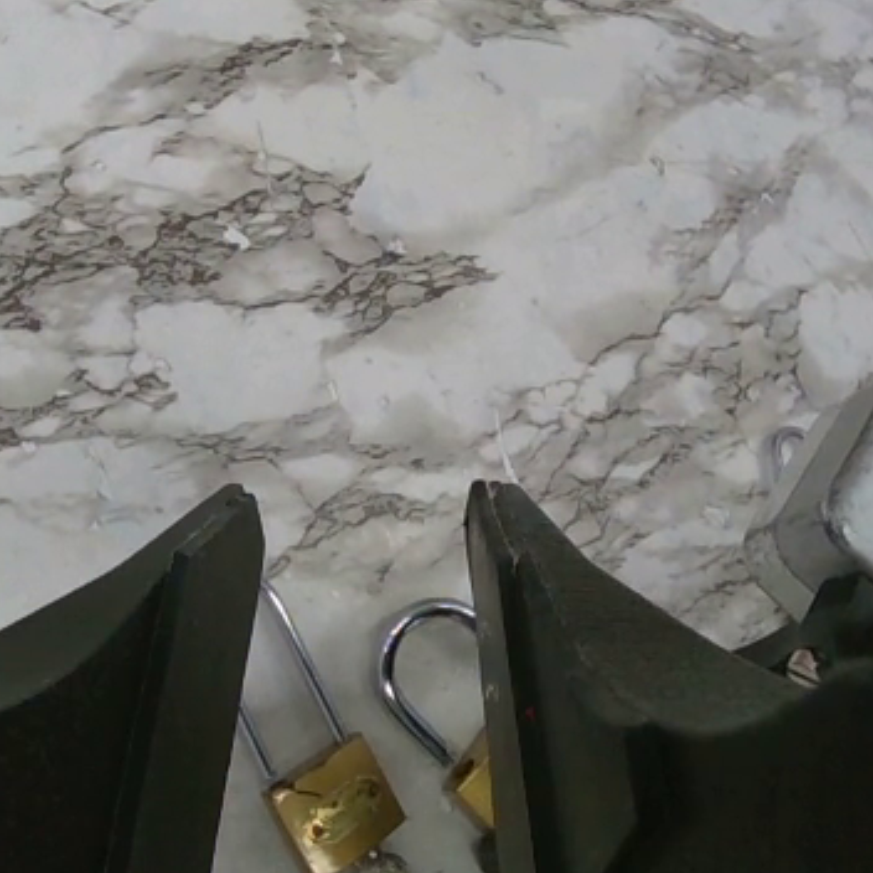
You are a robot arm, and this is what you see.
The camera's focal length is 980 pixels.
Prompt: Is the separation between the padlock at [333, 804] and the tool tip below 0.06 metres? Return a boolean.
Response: False

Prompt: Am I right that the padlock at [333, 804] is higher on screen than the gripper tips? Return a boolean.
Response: False

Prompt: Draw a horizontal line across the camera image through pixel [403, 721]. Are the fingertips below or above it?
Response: Above

